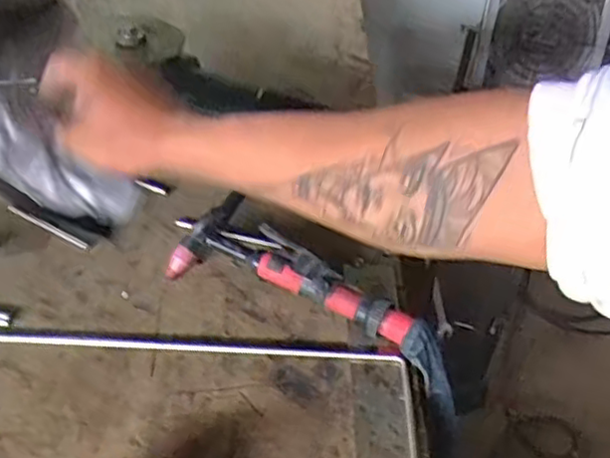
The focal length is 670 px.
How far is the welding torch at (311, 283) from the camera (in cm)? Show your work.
Opposite edges: (174, 222), (437, 340)
True span ≈ 23.0 cm
Apparent span = √((437 - 174)² + (340 - 222)²) = 288 px
Depth = focal length · true span / apparent span = 670 · 23.0 / 288 = 53.5 cm
